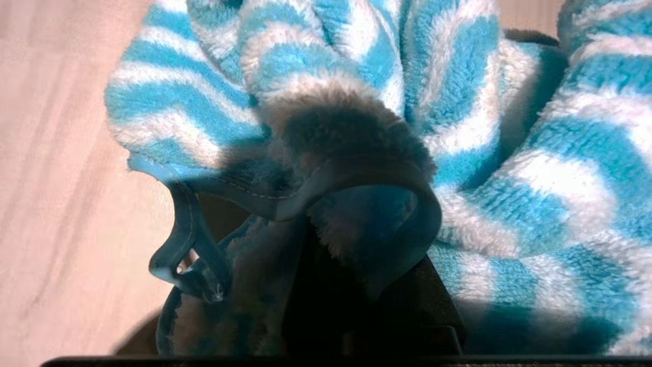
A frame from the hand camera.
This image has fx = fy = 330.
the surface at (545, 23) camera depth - 7.5 inches
